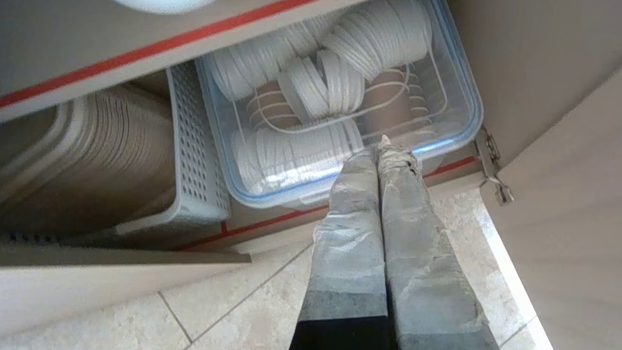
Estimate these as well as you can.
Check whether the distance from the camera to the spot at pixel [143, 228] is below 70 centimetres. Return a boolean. true
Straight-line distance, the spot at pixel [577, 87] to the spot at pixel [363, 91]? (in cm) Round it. About 27 centimetres apart.
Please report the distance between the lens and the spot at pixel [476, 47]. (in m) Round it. 0.46 metres or so.
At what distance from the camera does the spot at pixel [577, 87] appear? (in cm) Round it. Estimated at 28 centimetres.
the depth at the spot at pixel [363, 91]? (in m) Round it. 0.51 metres, roughly.
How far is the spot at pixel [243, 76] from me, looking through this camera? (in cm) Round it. Around 53 centimetres.
